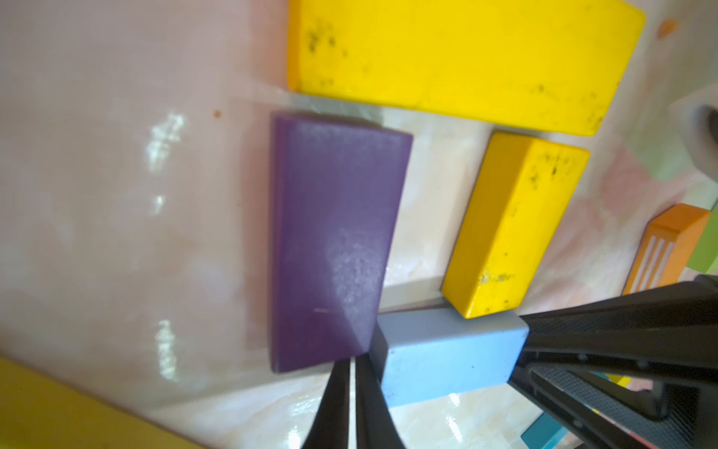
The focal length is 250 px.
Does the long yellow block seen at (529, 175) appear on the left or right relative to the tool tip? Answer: right
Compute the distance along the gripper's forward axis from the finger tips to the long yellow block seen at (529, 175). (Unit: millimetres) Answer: 8
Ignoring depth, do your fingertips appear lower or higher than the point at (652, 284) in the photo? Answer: lower
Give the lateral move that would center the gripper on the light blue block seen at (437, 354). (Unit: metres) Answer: 0.03 right
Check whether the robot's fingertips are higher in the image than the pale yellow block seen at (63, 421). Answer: yes
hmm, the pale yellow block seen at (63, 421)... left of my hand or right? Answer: left
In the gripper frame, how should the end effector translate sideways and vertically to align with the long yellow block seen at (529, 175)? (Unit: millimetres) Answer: 50 right, then 66 up
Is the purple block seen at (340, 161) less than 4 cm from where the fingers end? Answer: no
